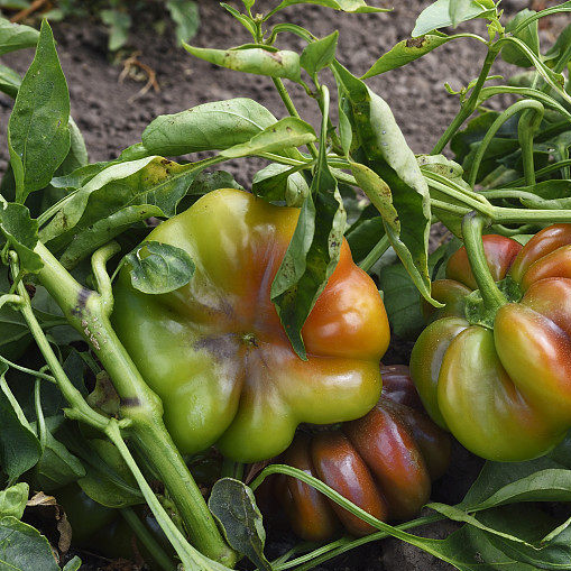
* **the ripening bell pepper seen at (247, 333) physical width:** 3 inches.
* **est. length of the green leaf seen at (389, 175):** 3 inches.
